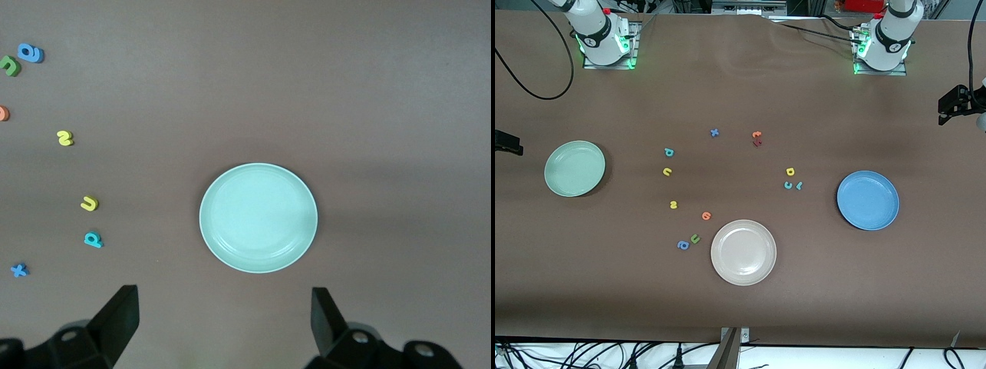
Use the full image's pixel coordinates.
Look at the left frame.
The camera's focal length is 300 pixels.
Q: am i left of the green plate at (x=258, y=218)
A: Yes.
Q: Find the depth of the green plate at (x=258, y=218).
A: 20.4 in.
